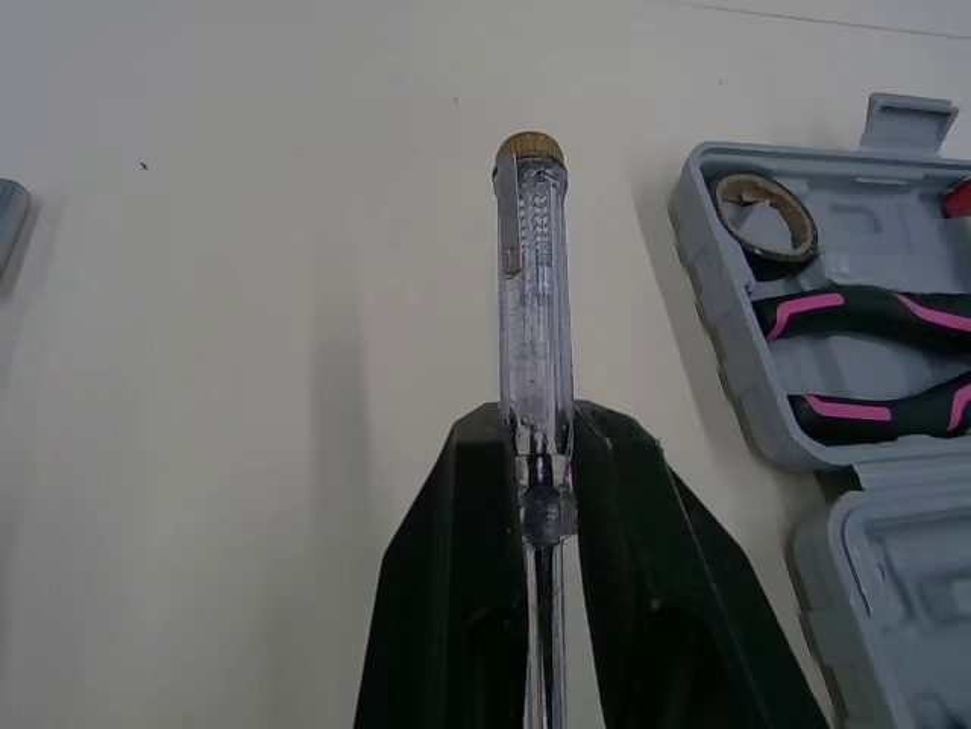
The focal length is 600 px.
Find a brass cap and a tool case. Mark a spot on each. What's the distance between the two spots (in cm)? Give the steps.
Brass cap: pixel (527, 143), depth ≈ 10.4 cm
Tool case: pixel (882, 561), depth ≈ 16.3 cm
Gap across the image ≈ 13.7 cm
Depth gap = 16.3 − 10.4 = 5.9 cm
Straight-line distance = √(gap across the image² + depth gap²) = √(13.7² + 5.9²) = 14.9 cm
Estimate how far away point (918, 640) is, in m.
0.158
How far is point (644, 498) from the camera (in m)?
0.069
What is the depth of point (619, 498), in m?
0.070
